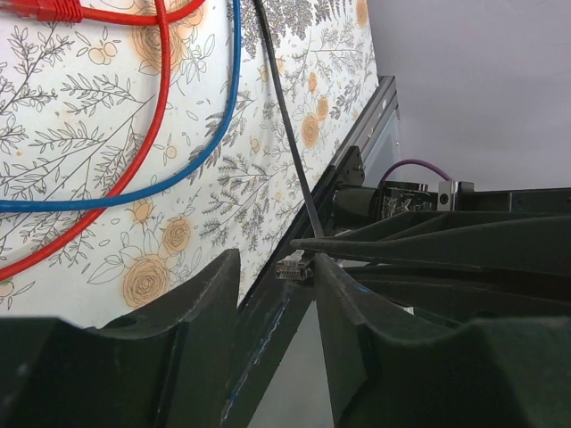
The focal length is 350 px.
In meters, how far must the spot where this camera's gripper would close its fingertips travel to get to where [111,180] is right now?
0.137

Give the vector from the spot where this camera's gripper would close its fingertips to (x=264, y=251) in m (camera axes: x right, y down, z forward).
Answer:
(-0.014, 0.019, 0.227)

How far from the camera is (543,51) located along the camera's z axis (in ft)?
1.606

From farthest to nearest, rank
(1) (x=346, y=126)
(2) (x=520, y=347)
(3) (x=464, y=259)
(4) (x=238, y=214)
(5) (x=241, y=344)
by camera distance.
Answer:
(1) (x=346, y=126) > (5) (x=241, y=344) > (4) (x=238, y=214) > (3) (x=464, y=259) > (2) (x=520, y=347)

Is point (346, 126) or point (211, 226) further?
point (346, 126)

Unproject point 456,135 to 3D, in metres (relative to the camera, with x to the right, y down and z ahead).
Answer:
(0.332, -0.153, 0.648)

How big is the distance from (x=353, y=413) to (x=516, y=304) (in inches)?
3.37

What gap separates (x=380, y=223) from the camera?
0.186 meters

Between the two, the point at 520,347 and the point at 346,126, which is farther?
the point at 346,126

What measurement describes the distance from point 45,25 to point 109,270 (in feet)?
0.478

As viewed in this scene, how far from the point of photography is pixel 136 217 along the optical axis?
243 millimetres

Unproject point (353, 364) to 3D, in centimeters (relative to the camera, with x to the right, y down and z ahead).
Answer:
(1.5, 2.9, 6.8)

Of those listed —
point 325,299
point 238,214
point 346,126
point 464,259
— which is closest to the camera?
point 325,299

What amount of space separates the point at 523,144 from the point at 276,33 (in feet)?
1.640

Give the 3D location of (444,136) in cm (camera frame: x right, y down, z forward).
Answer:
(31.6, -15.3, 66.1)

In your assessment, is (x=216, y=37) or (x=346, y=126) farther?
(x=346, y=126)

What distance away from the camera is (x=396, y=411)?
0.178 ft

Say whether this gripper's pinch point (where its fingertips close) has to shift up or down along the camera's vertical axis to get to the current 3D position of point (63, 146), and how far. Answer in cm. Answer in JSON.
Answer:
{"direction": "up", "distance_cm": 5.8}

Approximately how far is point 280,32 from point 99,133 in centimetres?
21.9

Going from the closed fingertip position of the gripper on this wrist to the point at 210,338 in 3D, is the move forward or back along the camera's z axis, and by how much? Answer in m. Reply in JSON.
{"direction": "back", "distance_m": 0.059}

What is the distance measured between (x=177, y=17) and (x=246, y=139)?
11.7 cm

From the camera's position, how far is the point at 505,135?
0.604 metres

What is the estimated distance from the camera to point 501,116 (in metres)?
0.584

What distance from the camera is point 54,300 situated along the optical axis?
0.205 meters

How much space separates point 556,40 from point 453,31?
5.17 inches

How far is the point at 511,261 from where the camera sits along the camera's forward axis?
0.407ft

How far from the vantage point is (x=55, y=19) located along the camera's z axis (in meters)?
0.179
